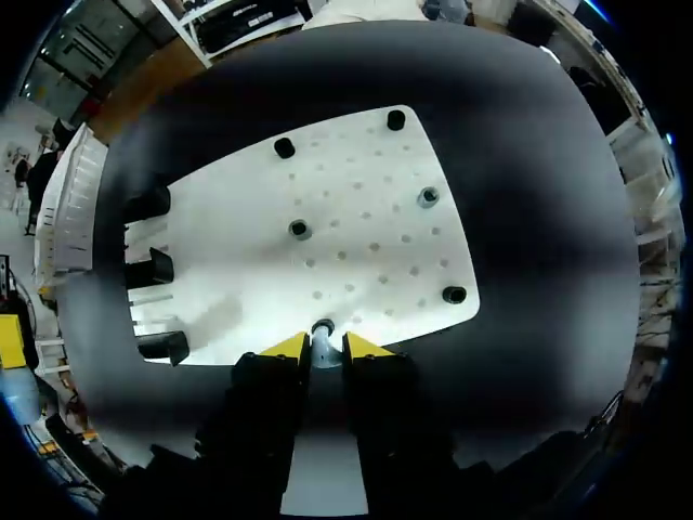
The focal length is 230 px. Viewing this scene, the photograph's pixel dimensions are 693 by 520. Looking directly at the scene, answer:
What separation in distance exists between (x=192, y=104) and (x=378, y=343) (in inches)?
11.86

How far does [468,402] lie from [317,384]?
11.3 centimetres

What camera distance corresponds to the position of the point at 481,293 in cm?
12.9

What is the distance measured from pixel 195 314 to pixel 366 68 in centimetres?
25.6

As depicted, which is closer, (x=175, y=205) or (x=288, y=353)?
(x=288, y=353)

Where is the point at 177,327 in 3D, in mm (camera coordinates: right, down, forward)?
(-130, 62, 150)

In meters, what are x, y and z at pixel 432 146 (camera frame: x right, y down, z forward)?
(0.072, -0.077, 0.143)

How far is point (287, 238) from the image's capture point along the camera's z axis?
14.4 centimetres

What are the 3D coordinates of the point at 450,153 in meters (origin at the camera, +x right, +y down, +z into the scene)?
(0.086, -0.073, 0.141)

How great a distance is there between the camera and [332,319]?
135 millimetres

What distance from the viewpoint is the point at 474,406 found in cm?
11.8

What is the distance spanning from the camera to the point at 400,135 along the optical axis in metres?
0.142

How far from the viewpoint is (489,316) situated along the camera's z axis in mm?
126

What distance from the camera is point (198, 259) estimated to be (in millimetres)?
152

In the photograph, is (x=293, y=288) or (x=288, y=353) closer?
(x=288, y=353)

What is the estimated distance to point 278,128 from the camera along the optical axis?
161 millimetres

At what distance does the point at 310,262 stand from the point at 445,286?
8.5cm

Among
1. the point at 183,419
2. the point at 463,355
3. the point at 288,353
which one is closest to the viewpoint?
the point at 288,353

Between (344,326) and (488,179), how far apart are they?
0.147 m

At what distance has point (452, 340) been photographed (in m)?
0.128

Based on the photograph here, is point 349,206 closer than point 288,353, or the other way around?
point 288,353

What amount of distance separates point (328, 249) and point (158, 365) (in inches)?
8.07

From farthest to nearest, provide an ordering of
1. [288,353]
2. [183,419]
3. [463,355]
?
[183,419] → [463,355] → [288,353]
